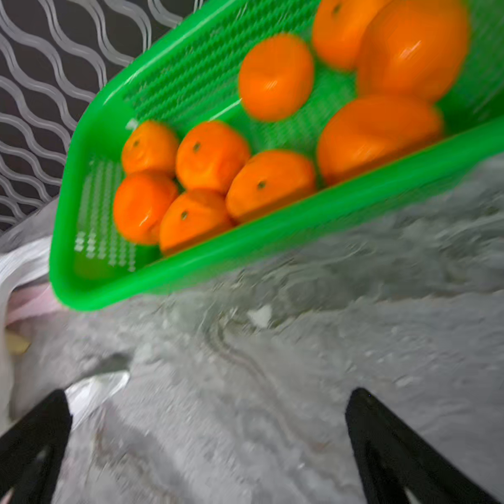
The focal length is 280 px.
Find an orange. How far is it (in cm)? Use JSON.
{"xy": [275, 77], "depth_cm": 27.0}
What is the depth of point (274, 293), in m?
0.245
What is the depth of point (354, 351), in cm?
20.1
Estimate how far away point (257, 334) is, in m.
0.239
